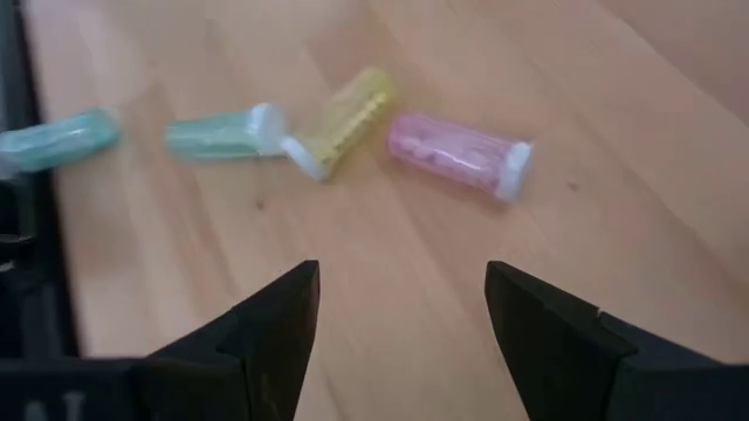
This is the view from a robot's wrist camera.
Would choosing the yellow bottle at (318, 145) be an error if the request was for whichever of the yellow bottle at (318, 145) and the pale teal bottle at (42, 146) is further left in the image?
Answer:
yes
Held up as a printed transparency and seen from its reverse side, which side of the yellow bottle at (318, 145) would the small pink-purple medicine bottle at (485, 161) be on, left or right?
Answer:
left
If a line-scan sensor read this frame column by column starting from the left edge, which would it capture first, the pale teal bottle at (42, 146) or the small pink-purple medicine bottle at (485, 161)?
Answer:
the pale teal bottle
If the small pink-purple medicine bottle at (485, 161) were picked up and set down right beside the pale teal bottle at (42, 146), would it have moved mostly toward the camera or away from the camera?
Answer:
away from the camera
